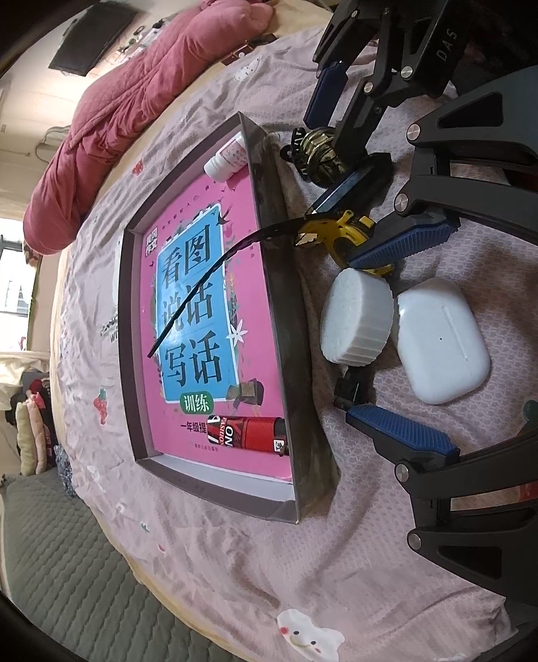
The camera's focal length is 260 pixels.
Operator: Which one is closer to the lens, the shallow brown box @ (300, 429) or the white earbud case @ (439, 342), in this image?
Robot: white earbud case
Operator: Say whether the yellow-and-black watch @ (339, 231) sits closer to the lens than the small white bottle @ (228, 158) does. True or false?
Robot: True.
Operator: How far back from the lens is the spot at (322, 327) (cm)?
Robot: 14.3
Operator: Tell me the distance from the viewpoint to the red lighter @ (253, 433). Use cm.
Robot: 15.4
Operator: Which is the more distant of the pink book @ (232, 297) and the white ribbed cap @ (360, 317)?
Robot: pink book
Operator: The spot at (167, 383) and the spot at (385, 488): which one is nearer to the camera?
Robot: spot at (385, 488)
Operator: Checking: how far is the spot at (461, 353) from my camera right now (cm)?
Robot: 9.6
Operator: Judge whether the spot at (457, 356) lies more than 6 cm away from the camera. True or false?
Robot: True.
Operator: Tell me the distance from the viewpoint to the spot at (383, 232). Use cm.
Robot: 8.7
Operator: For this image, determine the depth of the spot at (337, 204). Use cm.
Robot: 13.8
